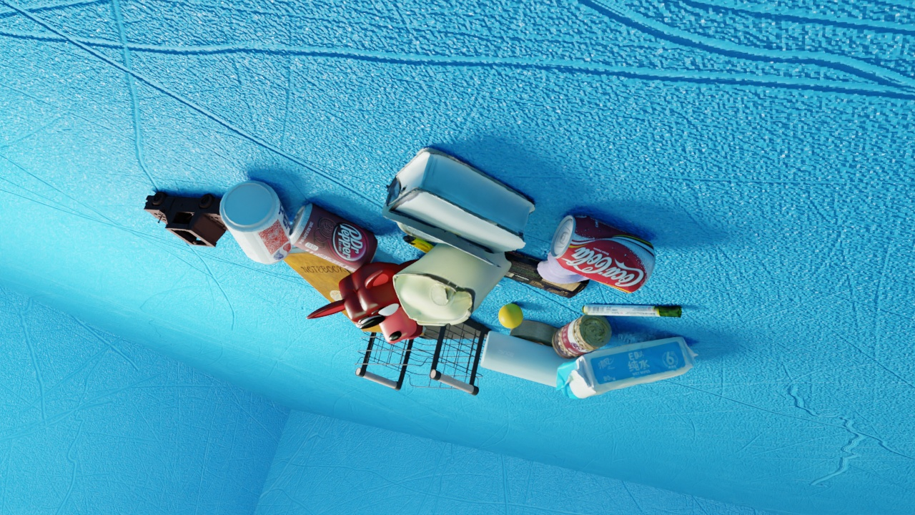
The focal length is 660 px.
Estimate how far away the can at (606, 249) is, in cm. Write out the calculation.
Opposite edges: (552, 239), (654, 267)
Physical size parallel to the image plane ≈ 11.9 cm
Apparent size = √((654 − 552)² + (267 − 239)²) = 106 px
Distance from the camera = focal length × physical size / apparent size = 660 × 11.9 / 106 = 74.1 cm
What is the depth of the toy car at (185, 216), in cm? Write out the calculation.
Opposite edges: (144, 209), (218, 212)
Physical size parallel to the image plane ≈ 11.4 cm
Apparent size = √((218 − 144)² + (212 − 209)²) = 74 px
Distance from the camera = focal length × physical size / apparent size = 660 × 11.4 / 74 = 101.7 cm
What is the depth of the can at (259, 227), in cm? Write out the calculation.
Opposite edges: (234, 185), (284, 257)
Physical size parallel to the image plane ≈ 12.4 cm
Apparent size = √((284 − 234)² + (257 − 185)²) = 88 px
Distance from the camera = focal length × physical size / apparent size = 660 × 12.4 / 88 = 93.0 cm
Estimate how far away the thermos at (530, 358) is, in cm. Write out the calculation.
Opposite edges: (486, 338), (570, 360)
Physical size parallel to the image plane ≈ 14.9 cm
Apparent size = √((570 − 486)² + (360 − 338)²) = 87 px
Distance from the camera = focal length × physical size / apparent size = 660 × 14.9 / 87 = 113.0 cm
